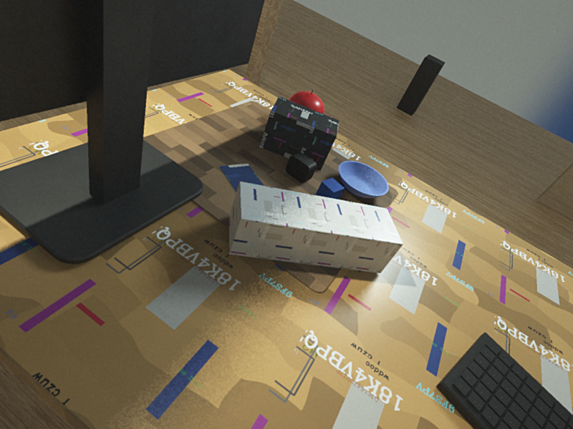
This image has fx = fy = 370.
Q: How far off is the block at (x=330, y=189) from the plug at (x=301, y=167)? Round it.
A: 6 centimeters
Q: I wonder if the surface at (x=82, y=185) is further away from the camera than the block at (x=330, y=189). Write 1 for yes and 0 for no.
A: 0
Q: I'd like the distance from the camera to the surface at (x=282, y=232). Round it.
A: 45 centimeters
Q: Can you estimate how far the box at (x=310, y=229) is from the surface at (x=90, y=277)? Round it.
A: 25 centimeters
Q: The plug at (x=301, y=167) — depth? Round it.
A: 62 centimeters
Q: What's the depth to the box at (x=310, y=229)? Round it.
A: 46 centimeters
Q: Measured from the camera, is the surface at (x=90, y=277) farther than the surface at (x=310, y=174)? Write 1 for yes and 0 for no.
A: 0
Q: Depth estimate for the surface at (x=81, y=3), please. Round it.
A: 32 centimeters
